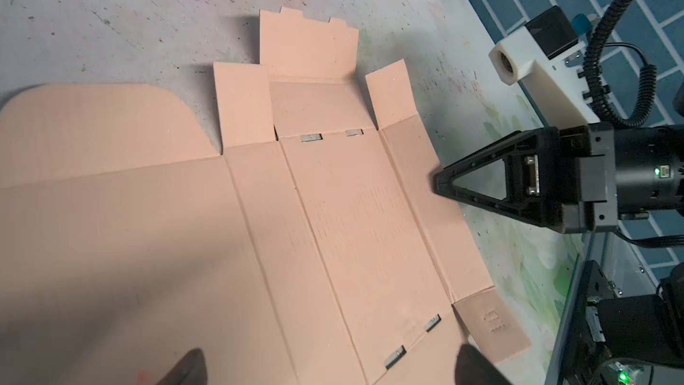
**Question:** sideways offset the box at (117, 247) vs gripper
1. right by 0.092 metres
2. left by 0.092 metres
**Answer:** 2

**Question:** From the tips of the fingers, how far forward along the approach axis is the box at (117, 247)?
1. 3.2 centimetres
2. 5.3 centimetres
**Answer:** 2

